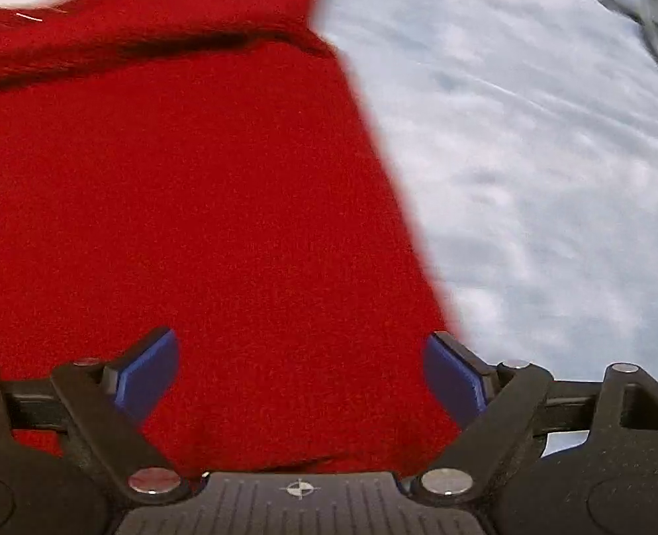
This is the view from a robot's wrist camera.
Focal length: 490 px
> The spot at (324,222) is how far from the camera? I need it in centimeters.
29.3cm
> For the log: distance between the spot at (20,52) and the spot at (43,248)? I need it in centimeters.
25.2cm
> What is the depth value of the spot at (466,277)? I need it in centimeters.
28.3cm
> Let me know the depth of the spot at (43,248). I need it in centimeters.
28.5cm
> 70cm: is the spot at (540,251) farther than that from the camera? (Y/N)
N
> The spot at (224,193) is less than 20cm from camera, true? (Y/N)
N
